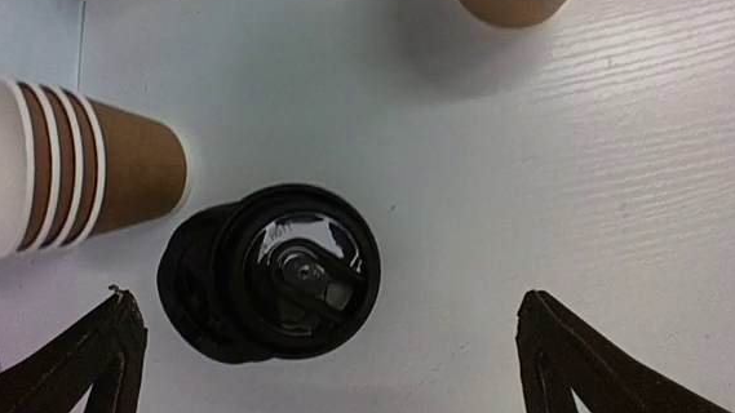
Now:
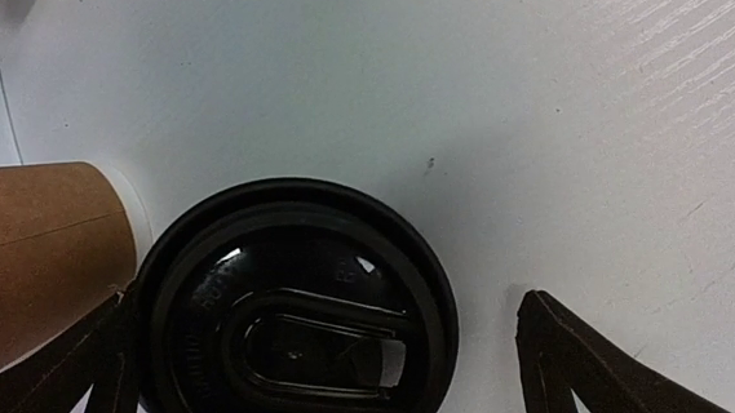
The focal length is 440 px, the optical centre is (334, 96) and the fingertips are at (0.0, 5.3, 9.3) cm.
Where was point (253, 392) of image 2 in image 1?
[280, 283]
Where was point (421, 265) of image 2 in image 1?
[373, 254]
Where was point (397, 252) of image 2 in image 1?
[367, 243]
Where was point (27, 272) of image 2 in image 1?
[130, 186]
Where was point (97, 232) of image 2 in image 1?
[171, 174]
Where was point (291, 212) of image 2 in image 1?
[326, 206]
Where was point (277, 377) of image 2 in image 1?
[292, 281]
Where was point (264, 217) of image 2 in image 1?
[311, 204]
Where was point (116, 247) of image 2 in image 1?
[177, 186]
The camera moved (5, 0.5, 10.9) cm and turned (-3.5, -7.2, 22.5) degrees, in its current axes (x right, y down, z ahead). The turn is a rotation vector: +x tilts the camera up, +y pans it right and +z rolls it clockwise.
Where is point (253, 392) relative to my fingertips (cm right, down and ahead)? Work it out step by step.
Same point in image 1: (280, 283)
Lens distortion: too large to triangulate
Estimated depth ≈ 8.9 cm
Right of the camera ≈ -2.0 cm
Down from the camera ≈ 7.2 cm
From the fingertips = (right, down, depth) - fingertips = (-2.0, 7.2, 8.9) - (0.0, 5.3, 9.3) = (-2.0, 1.9, -0.4) cm
Would the fingertips close on that exact spot? maybe
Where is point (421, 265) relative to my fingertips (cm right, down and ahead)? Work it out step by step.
Same point in image 1: (373, 254)
Lens distortion: small
With the camera's turn undone = (373, 254) rotated by (3.5, 7.2, -22.5) degrees = (480, 191)
Shift in y = 191 - 265 = -74 px
Pixels from centre = 191 - 96 = 95 px
Depth = (focal length × move down - pixels from centre × move ahead) / shift = (440 × 0.5 - 95 × 10.9) / (-74) = (220 - 1035.5) / (-74) = -815.5 / (-74) = 11.0 cm
Right of the camera ≈ 2.4 cm
Down from the camera ≈ 4.5 cm
From the fingertips = (right, down, depth) - fingertips = (2.4, 4.5, 11.0) - (0.0, 5.3, 9.3) = (2.4, -0.8, 1.7) cm
Would the fingertips close on that exact spot? no
